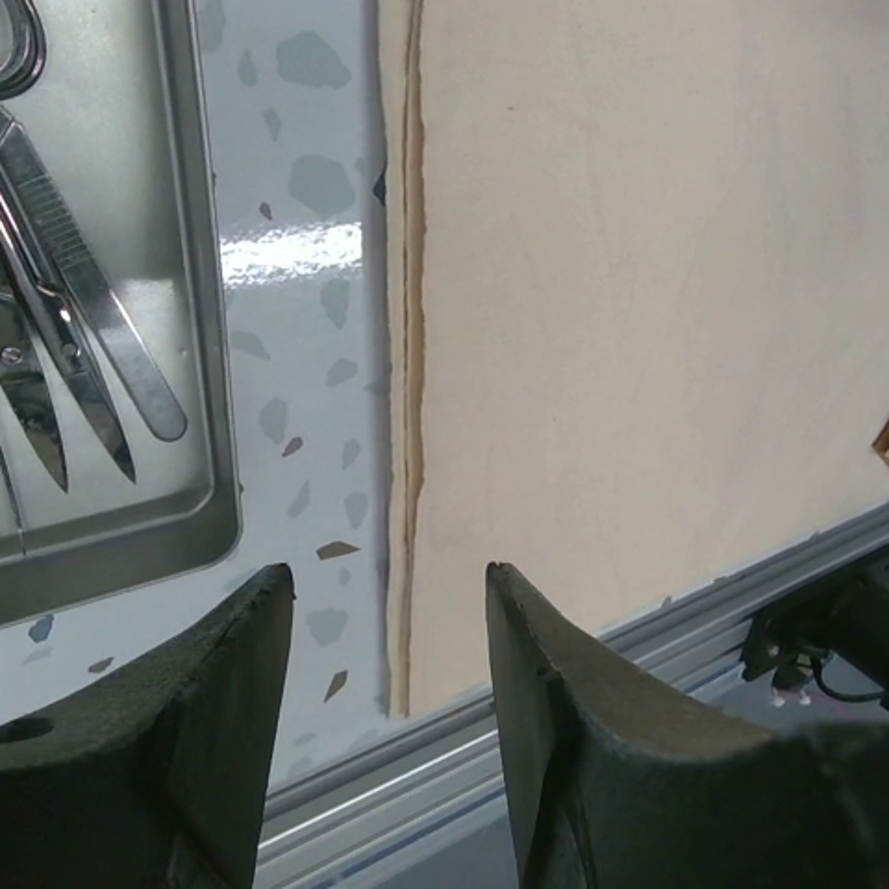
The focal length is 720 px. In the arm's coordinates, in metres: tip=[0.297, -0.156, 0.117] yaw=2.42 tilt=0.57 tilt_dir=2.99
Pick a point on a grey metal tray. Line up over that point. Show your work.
Grey metal tray: at (112, 119)
Where the gripper would land: (239, 373)
Offset right in the picture ≈ -0.024 m
Offset up in the picture ≈ 0.075 m
Picture right, in the arm's axes = (cos(yaw), sin(yaw)) = (cos(2.42), sin(2.42)) = (-0.751, 0.661)
Picture up, in the arm's axes = (-sin(yaw), cos(yaw)) = (-0.661, -0.751)
Move = offset right × picture right + offset up × picture up = -0.024 × (-0.751, 0.661) + 0.075 × (-0.661, -0.751) = (-0.032, -0.072) m
Goal = tip + move = (0.297, -0.156) + (-0.032, -0.072) = (0.265, -0.228) m
Distance to move = √((-0.032)² + (-0.072)²) = 0.079 m
Lined up before moving (within 0.02 m)? 0.079 ≥ 0.02, so no
